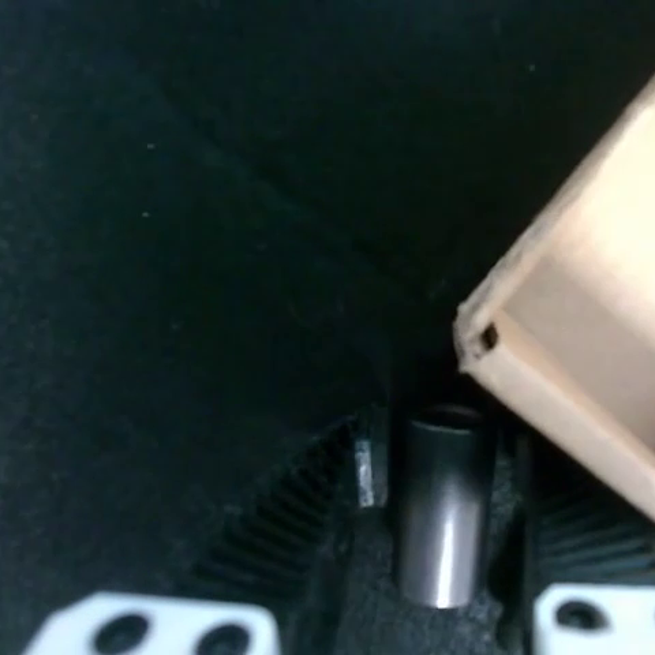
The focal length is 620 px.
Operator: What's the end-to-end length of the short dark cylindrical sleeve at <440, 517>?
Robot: Maybe 3.7 centimeters.
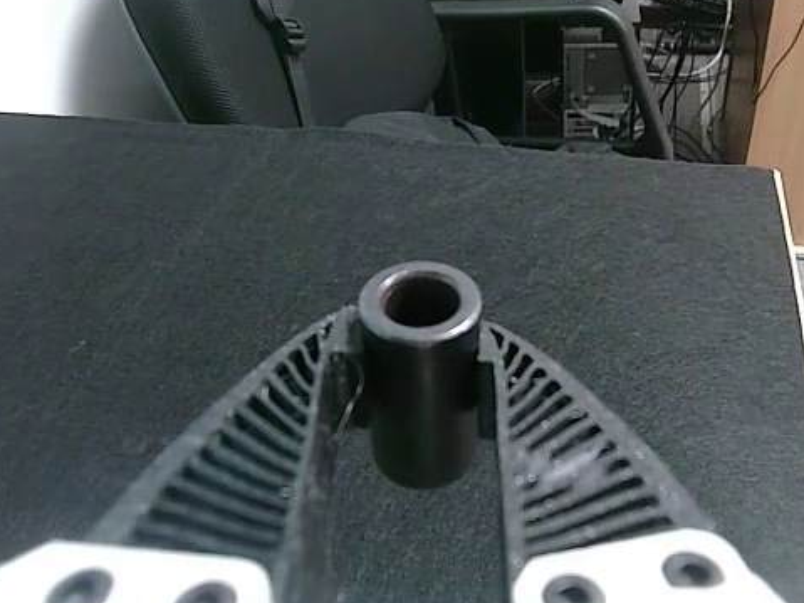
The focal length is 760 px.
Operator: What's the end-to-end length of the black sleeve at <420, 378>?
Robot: Maybe 4.0 centimeters.
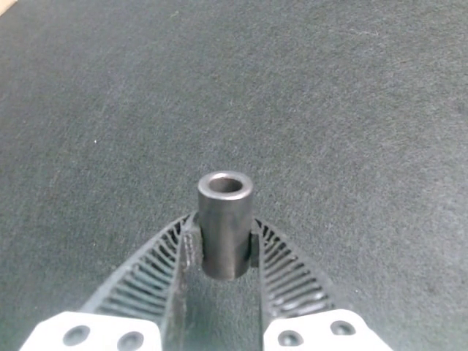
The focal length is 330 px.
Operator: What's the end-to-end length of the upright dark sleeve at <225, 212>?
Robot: Maybe 4.2 centimeters.
